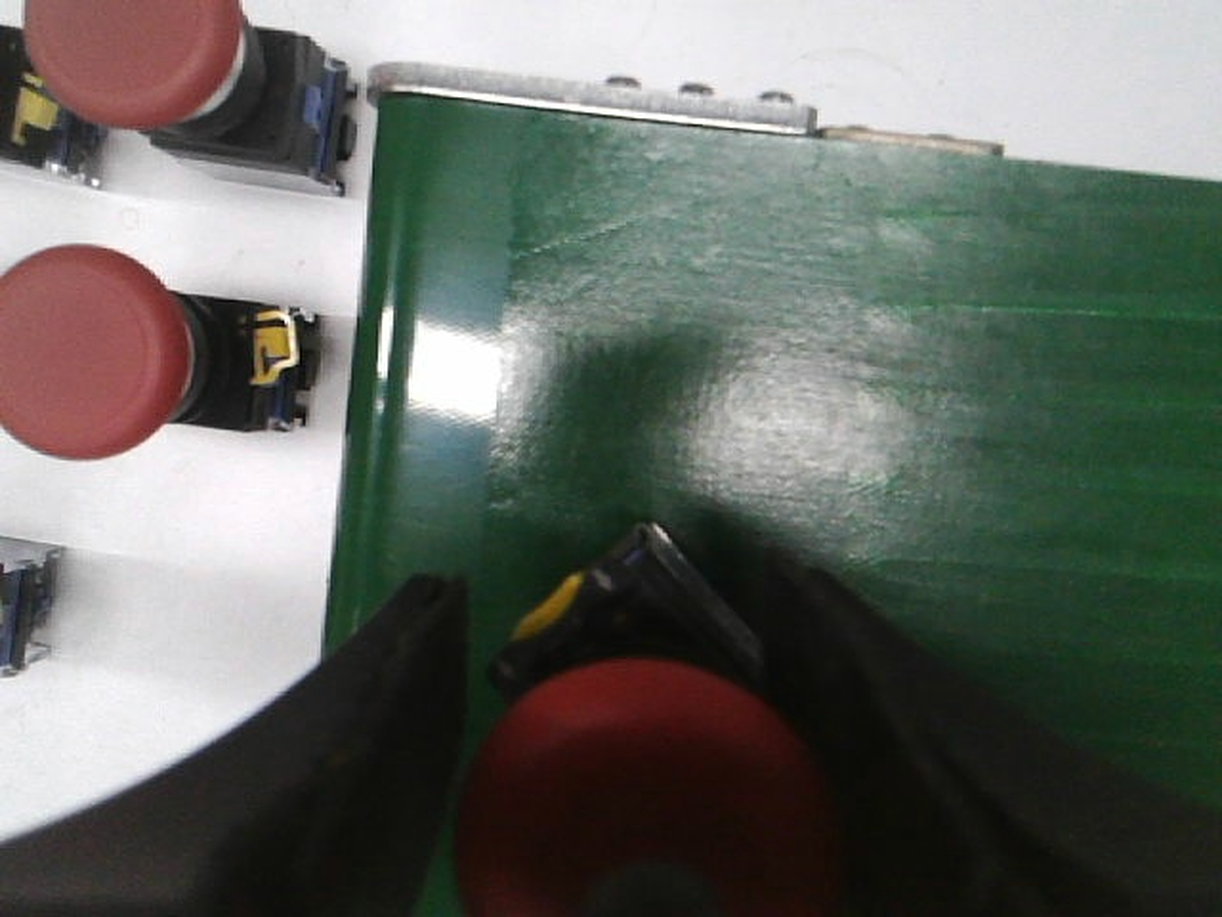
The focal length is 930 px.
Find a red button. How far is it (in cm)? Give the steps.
Position in the image: (96, 344)
Opposite edges: (95, 247), (95, 457)
Size in the image = 457 - 247 = 210 px
Physical size ~ 3.7 cm
Depth = focal length * physical size / size in the image = 930 * 3.7 / 210 = 16.4 cm
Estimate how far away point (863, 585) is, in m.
0.17
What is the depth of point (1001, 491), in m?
0.17
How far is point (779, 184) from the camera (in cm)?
16.4
